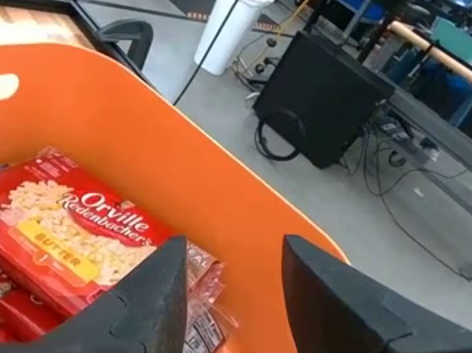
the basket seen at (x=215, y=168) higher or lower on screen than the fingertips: higher
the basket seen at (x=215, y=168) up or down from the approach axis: down
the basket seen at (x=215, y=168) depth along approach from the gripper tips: 0.189 metres
